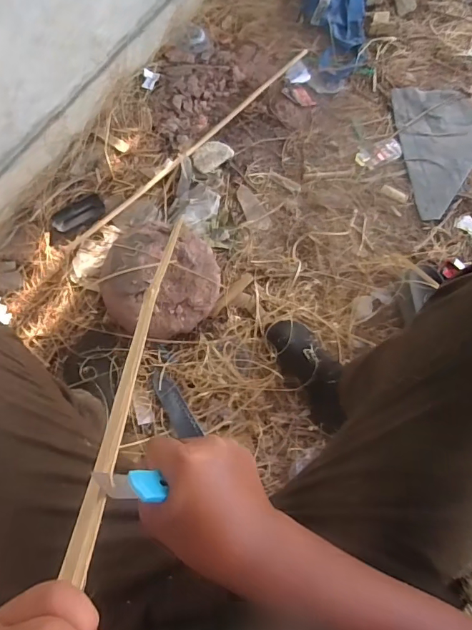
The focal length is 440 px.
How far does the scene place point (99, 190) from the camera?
0.971 metres

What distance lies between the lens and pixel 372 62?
112.9cm

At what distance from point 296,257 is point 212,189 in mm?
240

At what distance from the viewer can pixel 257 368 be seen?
0.818 m

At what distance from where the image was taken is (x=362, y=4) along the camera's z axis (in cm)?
114.5

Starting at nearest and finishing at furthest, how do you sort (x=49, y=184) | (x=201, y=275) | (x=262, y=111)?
(x=201, y=275), (x=49, y=184), (x=262, y=111)

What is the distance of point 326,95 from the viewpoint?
3.596 feet

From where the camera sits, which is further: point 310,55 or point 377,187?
point 310,55

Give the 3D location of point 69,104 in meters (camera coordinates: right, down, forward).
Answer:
(-0.345, -0.437, 0.919)

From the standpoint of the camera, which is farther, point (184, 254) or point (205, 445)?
point (184, 254)

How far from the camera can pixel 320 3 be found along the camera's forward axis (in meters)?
1.148

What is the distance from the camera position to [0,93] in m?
0.765

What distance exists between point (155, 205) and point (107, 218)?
10.5cm

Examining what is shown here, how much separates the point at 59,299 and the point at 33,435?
0.548 meters

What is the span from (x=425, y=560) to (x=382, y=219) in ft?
2.441

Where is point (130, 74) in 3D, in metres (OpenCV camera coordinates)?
(-0.250, -0.568, 1.049)

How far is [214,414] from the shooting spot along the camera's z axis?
0.813 m

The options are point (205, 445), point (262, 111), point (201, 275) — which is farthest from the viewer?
point (262, 111)

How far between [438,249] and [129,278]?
0.617 meters

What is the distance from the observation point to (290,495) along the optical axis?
0.438 m

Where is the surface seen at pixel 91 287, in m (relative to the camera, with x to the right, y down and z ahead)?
(-0.290, -0.056, 0.888)

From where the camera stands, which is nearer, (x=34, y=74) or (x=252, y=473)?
(x=252, y=473)

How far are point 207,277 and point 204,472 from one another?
52.2cm
